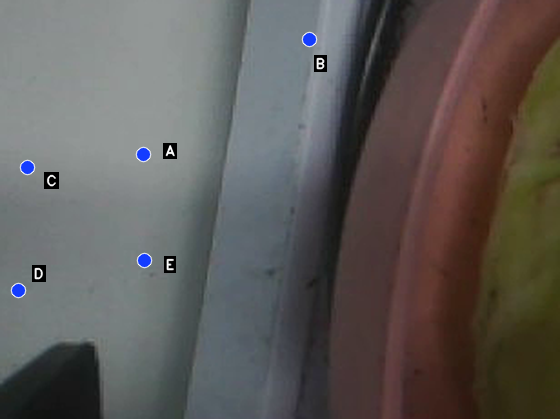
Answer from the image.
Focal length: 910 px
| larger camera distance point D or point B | point D |
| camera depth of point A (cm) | 20.3 |
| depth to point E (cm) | 20.7 |
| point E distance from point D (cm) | 2.7 |
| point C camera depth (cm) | 19.1 |
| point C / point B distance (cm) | 6.7 |
